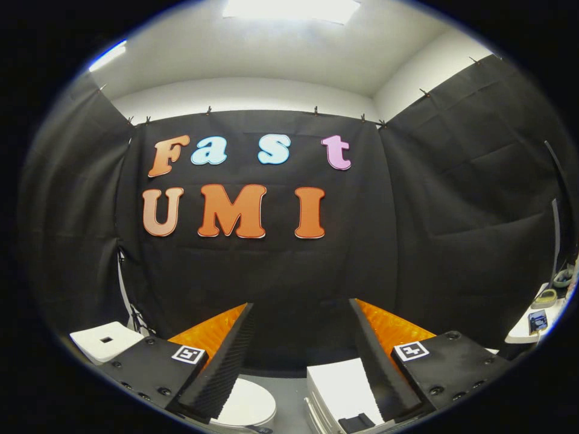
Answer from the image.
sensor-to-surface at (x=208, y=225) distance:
108.1 centimetres.
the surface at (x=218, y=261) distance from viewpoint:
106.0 centimetres.
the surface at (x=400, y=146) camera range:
115.6 centimetres.
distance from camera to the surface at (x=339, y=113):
154.9 centimetres.
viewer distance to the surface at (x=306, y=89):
154.5 centimetres.
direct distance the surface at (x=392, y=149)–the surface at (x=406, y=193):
40.7 centimetres.
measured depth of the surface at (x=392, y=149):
121.4 centimetres.
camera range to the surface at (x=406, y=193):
110.0 centimetres.
